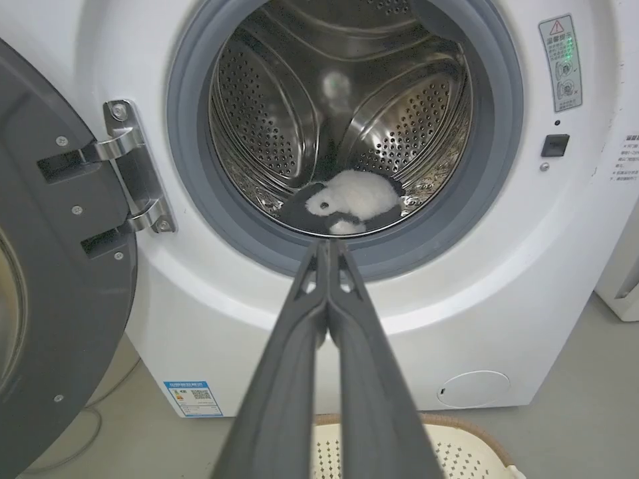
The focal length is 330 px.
(1) Depth to pixel (546,191), please.
Solution: 33 centimeters.
(2) How far is pixel (536,38) from me, looking through this camera?
Solution: 25 centimeters.
(3) Which is further off, pixel (35,367) or pixel (237,117)?
Solution: Pixel (237,117).
